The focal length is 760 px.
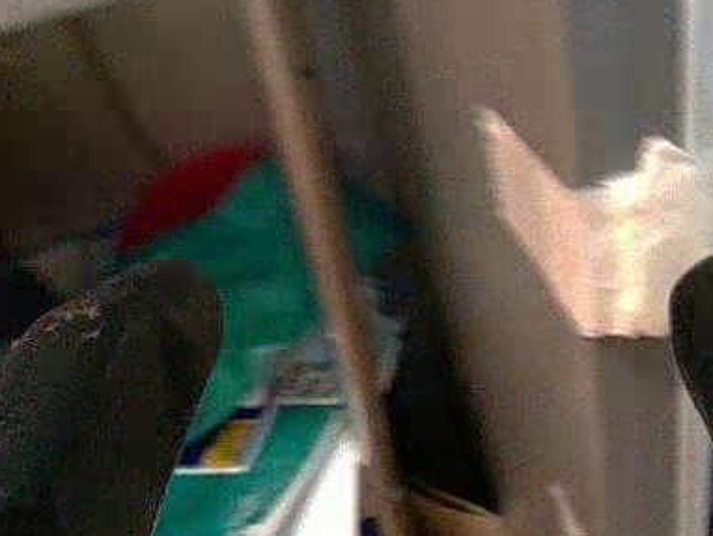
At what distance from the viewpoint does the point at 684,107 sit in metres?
0.132

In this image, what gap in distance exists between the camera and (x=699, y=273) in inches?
3.68

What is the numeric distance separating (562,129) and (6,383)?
0.116m

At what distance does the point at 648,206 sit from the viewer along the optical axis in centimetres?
14.1

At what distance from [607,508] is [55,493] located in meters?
0.176

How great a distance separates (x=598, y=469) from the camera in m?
0.199

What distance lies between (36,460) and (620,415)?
0.491 feet

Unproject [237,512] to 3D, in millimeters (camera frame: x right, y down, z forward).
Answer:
(-67, 138, 432)

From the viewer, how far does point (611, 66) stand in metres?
0.134

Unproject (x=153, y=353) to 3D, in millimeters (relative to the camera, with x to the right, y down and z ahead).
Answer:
(-21, 9, 80)

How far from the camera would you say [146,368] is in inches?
3.07

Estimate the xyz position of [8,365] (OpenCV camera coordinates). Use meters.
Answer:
(-0.031, 0.009, 0.069)

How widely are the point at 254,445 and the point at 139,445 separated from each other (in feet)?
1.294

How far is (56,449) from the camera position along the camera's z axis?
0.204 feet

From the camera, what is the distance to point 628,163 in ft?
0.464

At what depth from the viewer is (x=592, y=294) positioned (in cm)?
14.5

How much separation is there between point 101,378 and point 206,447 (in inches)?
16.39
